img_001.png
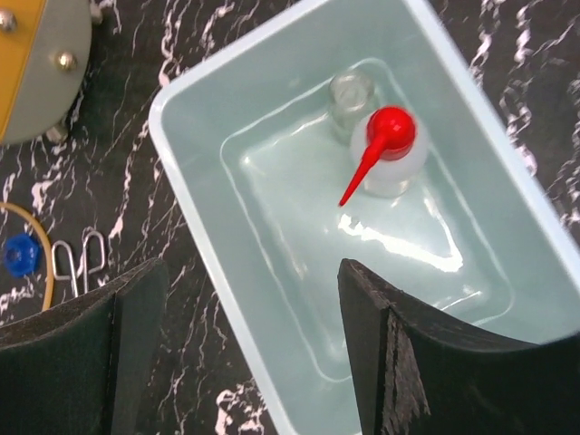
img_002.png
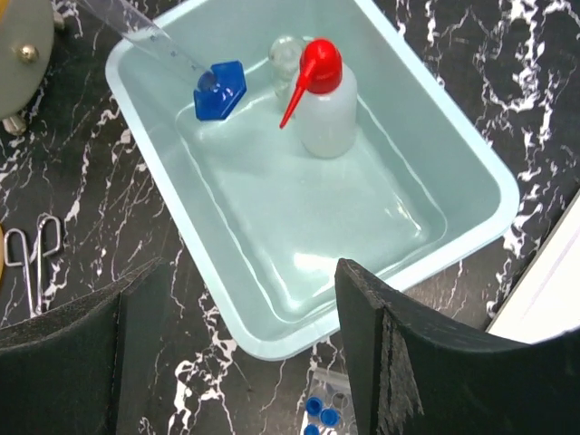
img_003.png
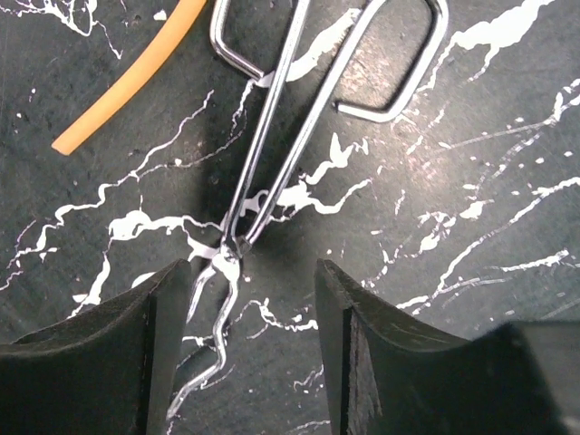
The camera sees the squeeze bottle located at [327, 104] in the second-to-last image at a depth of 13 in.
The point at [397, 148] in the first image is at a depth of 10 in.
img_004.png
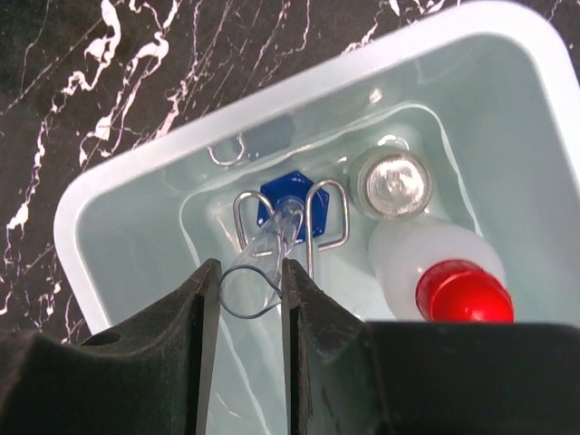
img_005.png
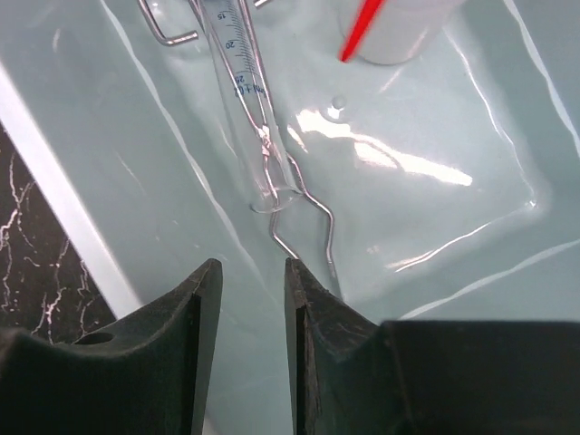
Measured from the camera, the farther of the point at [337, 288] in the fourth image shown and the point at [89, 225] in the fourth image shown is the point at [337, 288] in the fourth image shown.
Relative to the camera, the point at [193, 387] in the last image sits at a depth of 4 in.
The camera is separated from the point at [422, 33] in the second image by 18 in.
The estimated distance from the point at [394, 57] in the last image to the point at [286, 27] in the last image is 3 in.
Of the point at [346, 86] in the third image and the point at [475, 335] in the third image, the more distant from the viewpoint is the point at [475, 335] in the third image.
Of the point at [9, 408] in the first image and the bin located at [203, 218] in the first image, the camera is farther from the bin located at [203, 218] in the first image.
